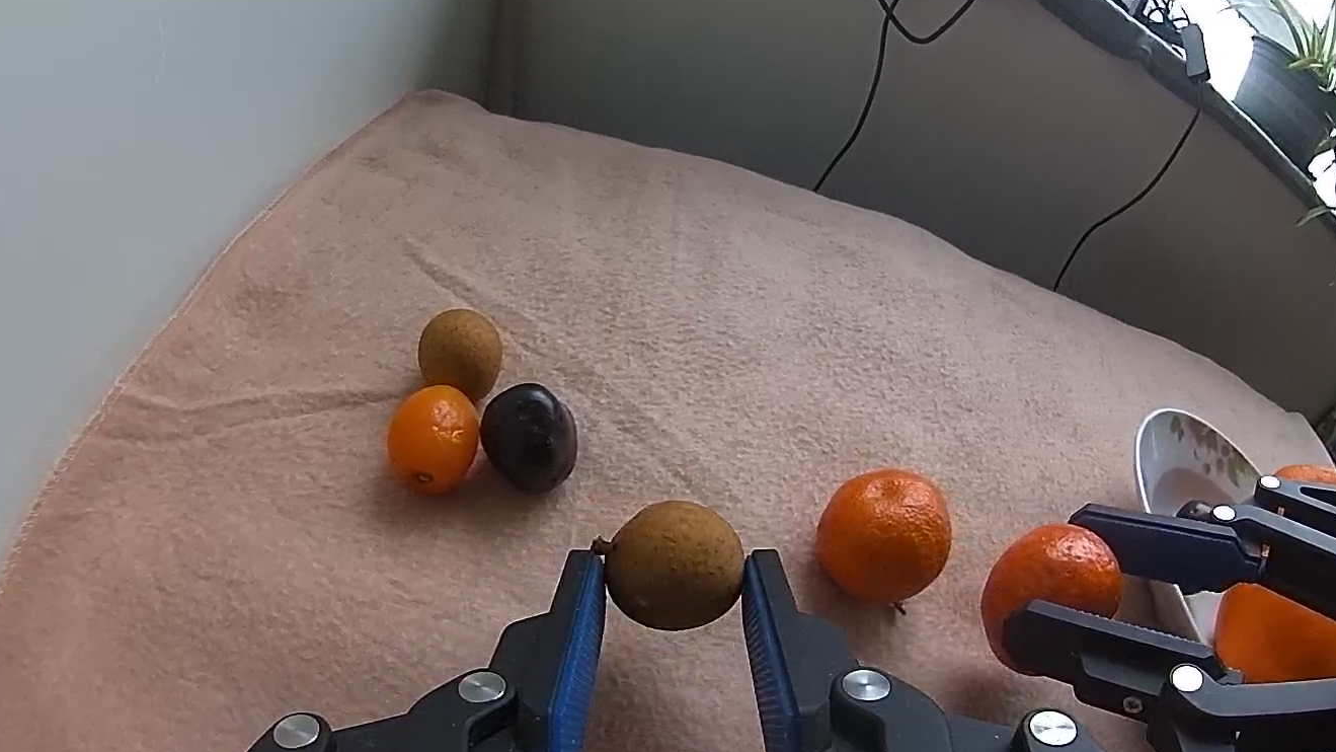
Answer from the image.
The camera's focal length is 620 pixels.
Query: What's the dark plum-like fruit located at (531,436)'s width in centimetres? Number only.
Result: 2.7
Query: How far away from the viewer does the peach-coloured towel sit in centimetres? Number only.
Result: 11.7
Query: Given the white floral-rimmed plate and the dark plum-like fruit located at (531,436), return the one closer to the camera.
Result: dark plum-like fruit
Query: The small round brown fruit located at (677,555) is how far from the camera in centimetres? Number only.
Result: 11.1
